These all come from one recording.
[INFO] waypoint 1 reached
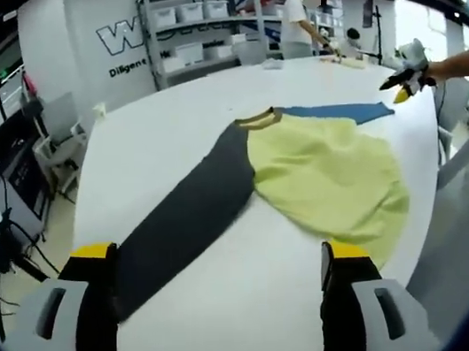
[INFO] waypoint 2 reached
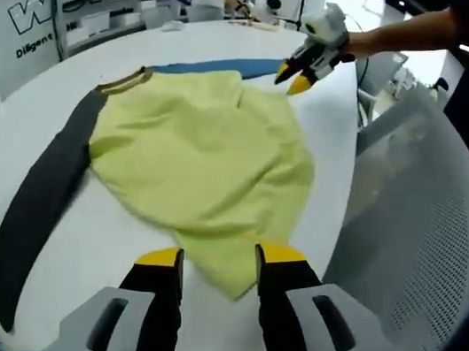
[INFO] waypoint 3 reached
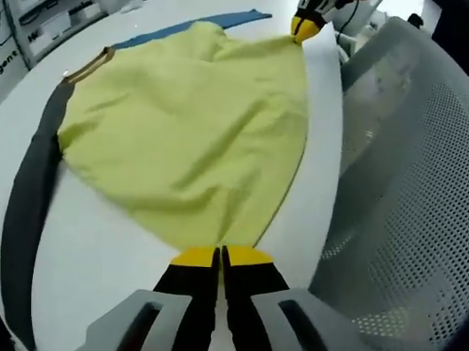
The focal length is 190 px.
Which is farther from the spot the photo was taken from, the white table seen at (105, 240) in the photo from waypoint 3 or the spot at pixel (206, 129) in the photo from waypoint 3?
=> The spot at pixel (206, 129) in the photo from waypoint 3
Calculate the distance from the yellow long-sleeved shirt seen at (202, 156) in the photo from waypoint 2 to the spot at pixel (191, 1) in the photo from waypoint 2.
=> 162.5 cm
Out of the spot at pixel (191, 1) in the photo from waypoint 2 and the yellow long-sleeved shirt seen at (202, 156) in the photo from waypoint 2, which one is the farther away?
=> The spot at pixel (191, 1) in the photo from waypoint 2
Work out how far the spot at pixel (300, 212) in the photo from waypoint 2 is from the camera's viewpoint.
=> 18.5 cm
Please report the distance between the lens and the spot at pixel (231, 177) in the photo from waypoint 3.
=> 14.6 cm
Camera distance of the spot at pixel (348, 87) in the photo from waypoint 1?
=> 64.3 cm
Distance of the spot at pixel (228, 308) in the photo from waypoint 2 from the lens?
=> 12.3 cm
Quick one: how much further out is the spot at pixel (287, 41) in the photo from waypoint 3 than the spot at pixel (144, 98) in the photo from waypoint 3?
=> 5.7 cm
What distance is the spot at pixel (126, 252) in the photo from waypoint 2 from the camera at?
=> 13.7 cm
